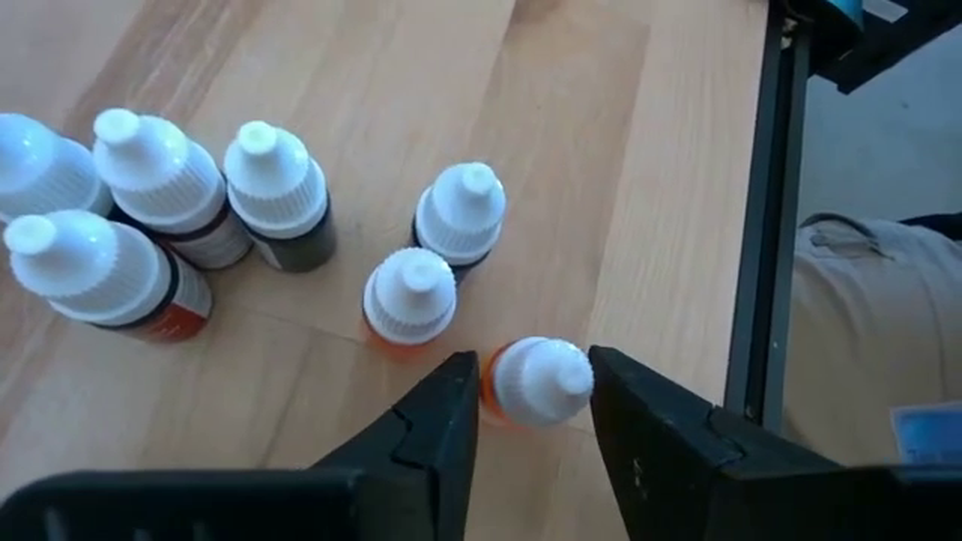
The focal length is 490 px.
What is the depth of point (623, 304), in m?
0.138
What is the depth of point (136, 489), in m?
0.036
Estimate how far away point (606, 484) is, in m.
0.123
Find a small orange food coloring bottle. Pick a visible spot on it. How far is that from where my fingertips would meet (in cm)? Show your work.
Where the fingertips would meet: at (530, 361), depth ≈ 11.0 cm
Small orange food coloring bottle: at (537, 380), depth ≈ 8.5 cm
Forward = object depth - fingertip depth = 8.5 - 11.0 = -2.5 cm
Right of the fingertips ≈ -0.1 cm
Down from the fingertips ≈ -0.1 cm
Distance = sqrt(forward^2 + right^2 + down^2) = sqrt((-2.5)^2 + (-0.1)^2 + (-0.1)^2) = 2.5 cm
